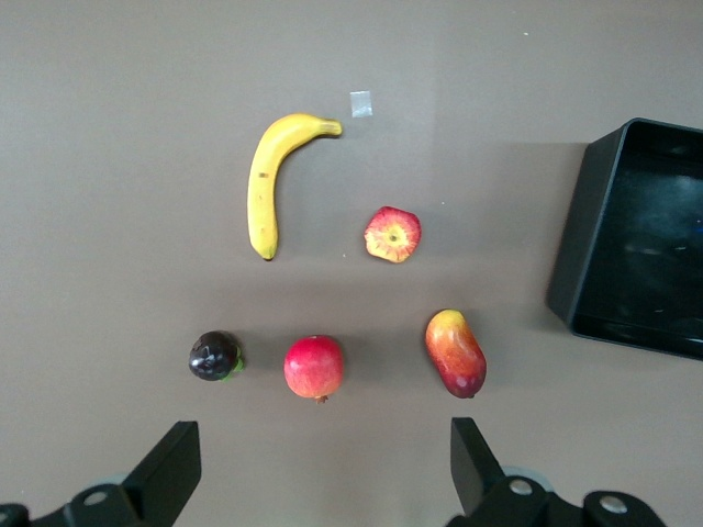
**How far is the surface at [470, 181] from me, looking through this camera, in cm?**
approx. 54.3 centimetres

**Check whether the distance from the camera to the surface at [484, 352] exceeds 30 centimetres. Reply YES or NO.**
YES

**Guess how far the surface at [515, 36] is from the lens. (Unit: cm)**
approx. 51.0 centimetres

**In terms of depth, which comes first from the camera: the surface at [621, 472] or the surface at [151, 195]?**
the surface at [151, 195]

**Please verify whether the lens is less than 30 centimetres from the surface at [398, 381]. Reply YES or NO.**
NO

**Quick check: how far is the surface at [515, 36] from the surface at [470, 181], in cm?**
approx. 17.9 centimetres

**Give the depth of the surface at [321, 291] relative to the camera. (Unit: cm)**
approx. 56.9 centimetres

